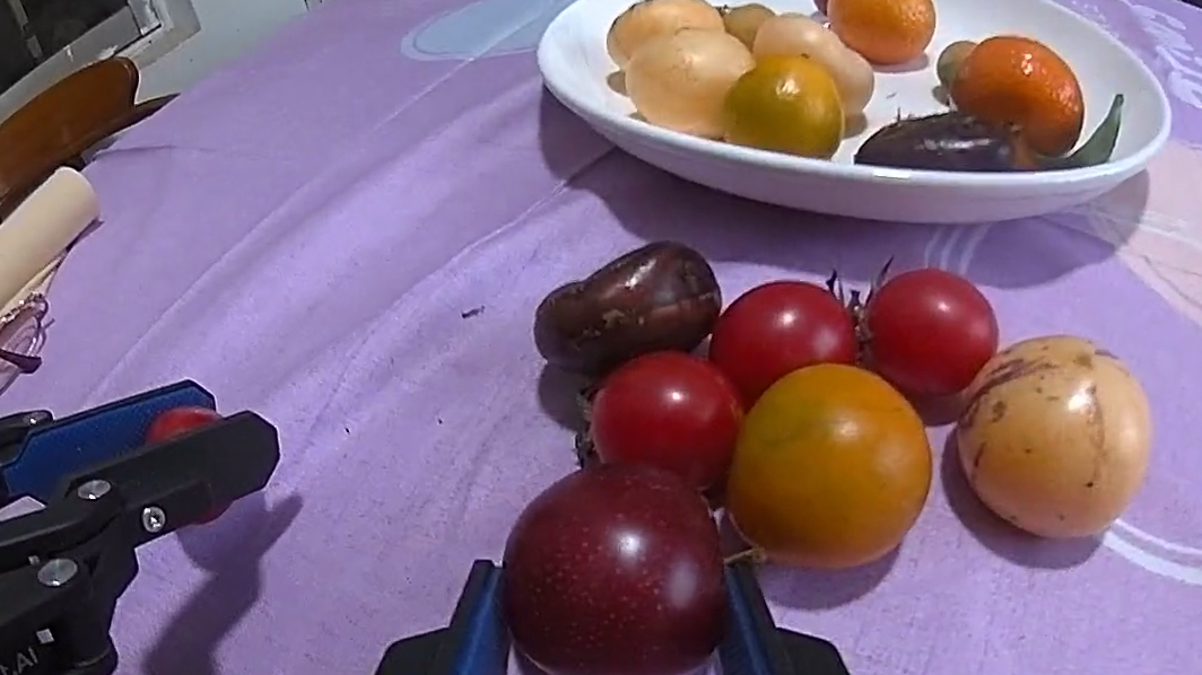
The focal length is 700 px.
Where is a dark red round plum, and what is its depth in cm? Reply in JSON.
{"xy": [615, 577], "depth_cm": 10.8}
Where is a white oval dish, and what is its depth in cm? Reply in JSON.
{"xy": [855, 182], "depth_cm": 16.2}
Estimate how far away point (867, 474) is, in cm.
11.2
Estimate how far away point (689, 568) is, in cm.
11.0
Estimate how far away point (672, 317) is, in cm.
14.6
